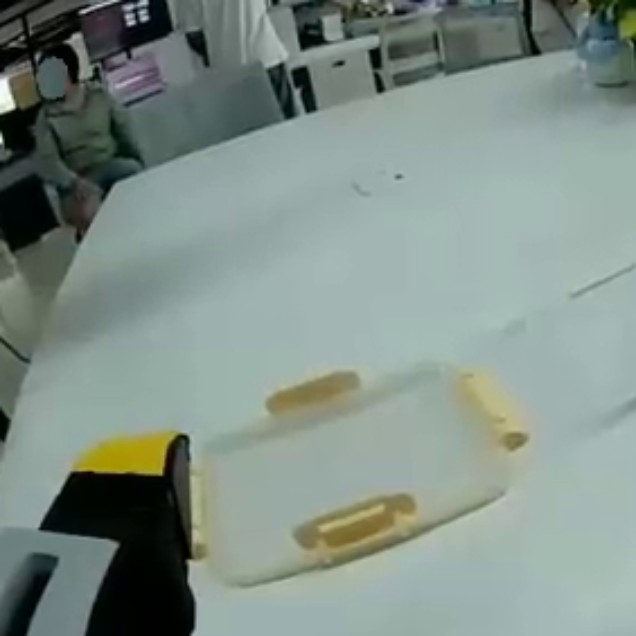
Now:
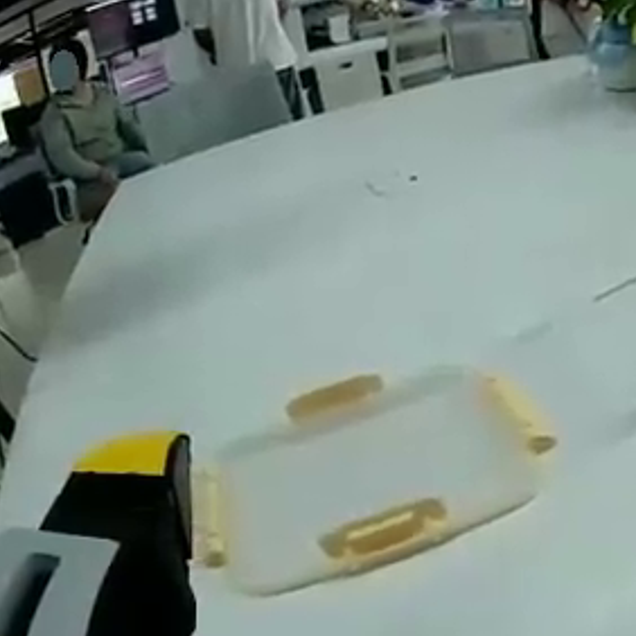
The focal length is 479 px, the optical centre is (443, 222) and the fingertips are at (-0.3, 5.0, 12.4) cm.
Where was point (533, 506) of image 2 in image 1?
[504, 501]
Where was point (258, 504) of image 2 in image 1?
[239, 498]
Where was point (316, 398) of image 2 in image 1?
[294, 394]
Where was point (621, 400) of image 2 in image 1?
[598, 396]
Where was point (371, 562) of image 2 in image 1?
[343, 555]
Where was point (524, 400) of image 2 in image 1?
[499, 396]
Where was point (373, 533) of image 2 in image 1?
[344, 526]
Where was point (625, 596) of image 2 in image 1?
[617, 594]
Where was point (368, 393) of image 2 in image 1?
[345, 390]
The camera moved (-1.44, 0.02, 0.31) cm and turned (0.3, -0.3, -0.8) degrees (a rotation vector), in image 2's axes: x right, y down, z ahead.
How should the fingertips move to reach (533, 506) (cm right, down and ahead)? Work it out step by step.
Match in image 1: (504, 501)
Lens distortion: too large to triangulate
Depth by eye ≈ 20.9 cm
Right of the camera ≈ 4.5 cm
Down from the camera ≈ 14.4 cm
Offset = (right, down, depth) - fingertips = (4.5, 14.4, 20.9) - (-0.3, 5.0, 12.4) = (4.8, 9.4, 8.5) cm
Between the fingers? no
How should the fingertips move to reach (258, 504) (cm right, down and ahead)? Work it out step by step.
Match in image 1: (239, 498)
Lens distortion: too large to triangulate
Depth by eye ≈ 22.5 cm
Right of the camera ≈ -10.7 cm
Down from the camera ≈ 16.2 cm
Offset = (right, down, depth) - fingertips = (-10.7, 16.2, 22.5) - (-0.3, 5.0, 12.4) = (-10.4, 11.2, 10.1) cm
Between the fingers? no
